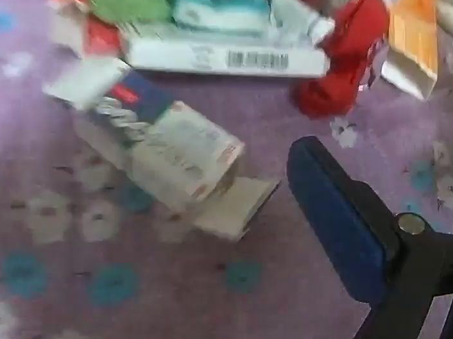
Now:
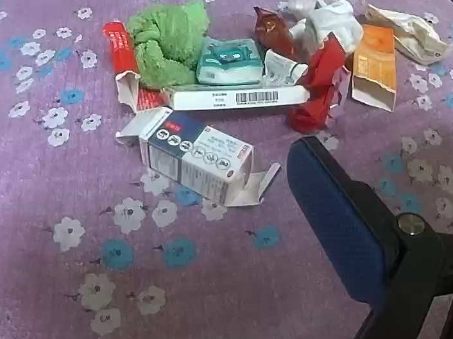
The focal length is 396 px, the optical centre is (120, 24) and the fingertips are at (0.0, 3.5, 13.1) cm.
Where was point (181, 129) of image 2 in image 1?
[139, 101]
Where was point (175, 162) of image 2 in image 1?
[123, 152]
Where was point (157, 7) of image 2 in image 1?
out of view
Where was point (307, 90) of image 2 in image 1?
[329, 57]
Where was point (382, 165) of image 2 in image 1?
[408, 178]
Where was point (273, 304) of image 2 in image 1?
out of view
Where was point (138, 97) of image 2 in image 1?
[86, 33]
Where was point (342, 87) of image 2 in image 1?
[377, 61]
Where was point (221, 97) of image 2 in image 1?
[205, 55]
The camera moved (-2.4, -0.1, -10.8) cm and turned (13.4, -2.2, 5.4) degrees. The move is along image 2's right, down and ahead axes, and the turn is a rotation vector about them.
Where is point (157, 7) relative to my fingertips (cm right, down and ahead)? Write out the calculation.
In image 1: out of view, so can't triangulate
Depth by eye ≈ 35.3 cm
Right of the camera = (x - centre x) · depth / focal length = (157 - 120) · 35.3 / 396 = 3.3 cm
Down from the camera = (y - centre y) · depth / focal length = (7 - 24) · 35.3 / 396 = -1.5 cm
From the fingertips = (right, down, depth) - fingertips = (3.3, -1.5, 35.3) - (0.0, 3.5, 13.1) = (3.3, -5.0, 22.2) cm
Between the fingers? no
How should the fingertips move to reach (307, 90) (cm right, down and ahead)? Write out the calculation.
In image 1: (329, 57)
Lens distortion: noticeable, but triangulation still works here
Corrected for the turn = (329, 57) rotated by (-13.4, 2.2, -5.4) degrees = (365, 133)
Disparity in x = 365 - 307 = 58 px
Pixels from centre = 365 - 120 = 245 px
Depth = (focal length · move right - pixels from centre · move ahead) / disparity = (396 · (-2.4) - 245 · (-10.8)) / 58 = (-950.4 - (-2646)) / 58 = 1695.6 / 58 = 29.2 cm
Right of the camera ≈ 15.1 cm
Down from the camera ≈ 5.3 cm
From the fingertips = (right, down, depth) - fingertips = (15.1, 5.3, 29.2) - (0.0, 3.5, 13.1) = (15.1, 1.8, 16.1) cm
Between the fingers? no
